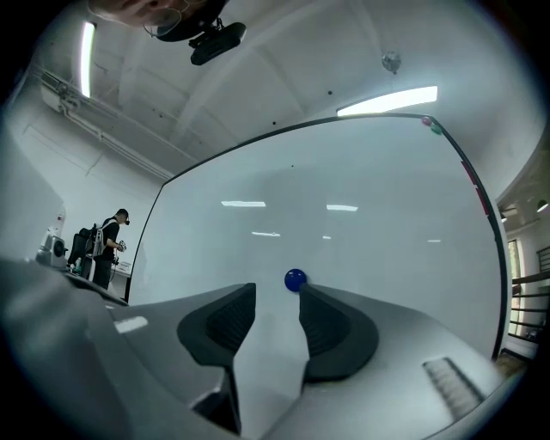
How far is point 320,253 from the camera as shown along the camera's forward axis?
16.4 centimetres

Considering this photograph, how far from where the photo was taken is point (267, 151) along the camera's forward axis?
0.299m

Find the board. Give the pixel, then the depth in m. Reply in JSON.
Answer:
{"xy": [344, 231], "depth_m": 0.162}

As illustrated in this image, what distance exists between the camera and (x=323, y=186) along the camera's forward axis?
0.663ft

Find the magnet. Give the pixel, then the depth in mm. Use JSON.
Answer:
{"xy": [296, 279], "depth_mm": 156}

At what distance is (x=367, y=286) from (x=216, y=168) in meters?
0.456

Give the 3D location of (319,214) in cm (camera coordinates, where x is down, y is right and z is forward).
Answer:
(-0.7, 6.6, 18.6)

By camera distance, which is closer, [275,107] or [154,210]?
[154,210]

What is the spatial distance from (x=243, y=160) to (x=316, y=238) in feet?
0.912

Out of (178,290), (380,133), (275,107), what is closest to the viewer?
(380,133)

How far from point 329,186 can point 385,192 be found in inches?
3.42

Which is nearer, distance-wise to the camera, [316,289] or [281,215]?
[316,289]

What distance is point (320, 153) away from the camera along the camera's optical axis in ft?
0.763

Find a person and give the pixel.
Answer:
(106, 244)

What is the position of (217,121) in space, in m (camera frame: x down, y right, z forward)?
(-1.907, -1.109, 2.067)

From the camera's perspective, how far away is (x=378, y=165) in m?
0.176

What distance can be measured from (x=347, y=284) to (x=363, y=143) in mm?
253

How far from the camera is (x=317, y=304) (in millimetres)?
76

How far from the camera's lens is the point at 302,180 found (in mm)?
223

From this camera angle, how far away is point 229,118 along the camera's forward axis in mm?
2002
